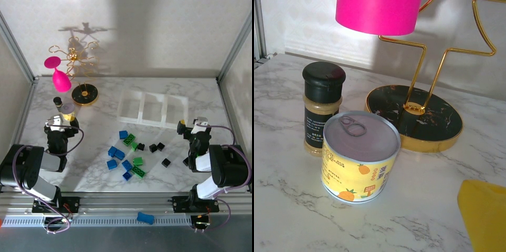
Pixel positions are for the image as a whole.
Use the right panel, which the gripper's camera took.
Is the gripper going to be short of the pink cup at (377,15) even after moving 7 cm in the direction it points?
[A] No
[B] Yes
B
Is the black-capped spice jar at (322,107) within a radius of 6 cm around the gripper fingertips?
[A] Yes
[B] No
B
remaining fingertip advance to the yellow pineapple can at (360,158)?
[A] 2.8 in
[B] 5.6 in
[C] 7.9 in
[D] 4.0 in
A
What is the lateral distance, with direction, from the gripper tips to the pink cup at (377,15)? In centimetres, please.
Right 1.8 cm.
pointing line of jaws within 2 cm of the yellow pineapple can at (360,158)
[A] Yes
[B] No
B
